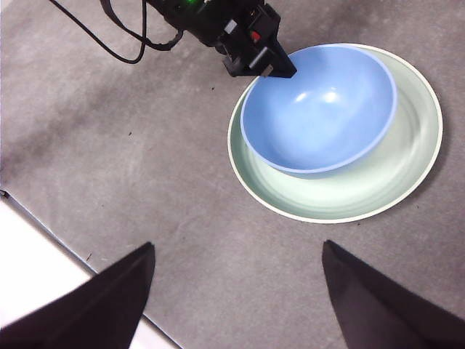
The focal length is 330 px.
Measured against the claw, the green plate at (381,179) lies right.
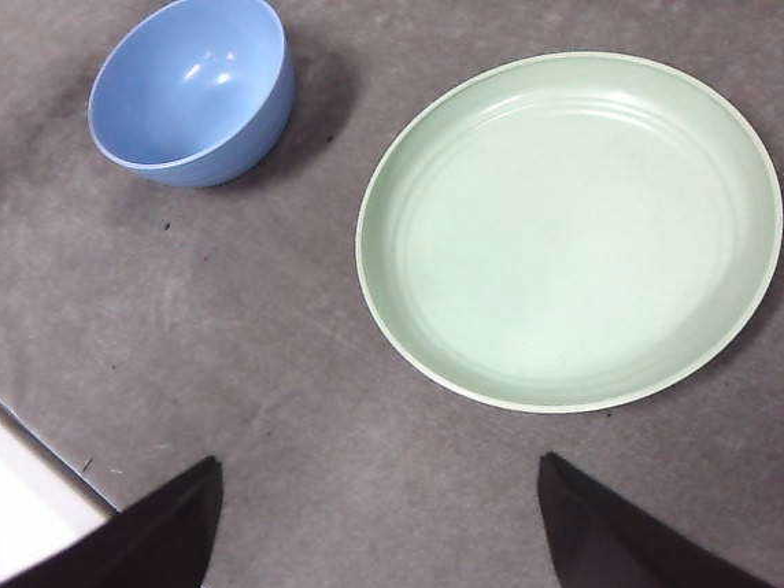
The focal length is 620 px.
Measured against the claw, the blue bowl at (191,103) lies left.
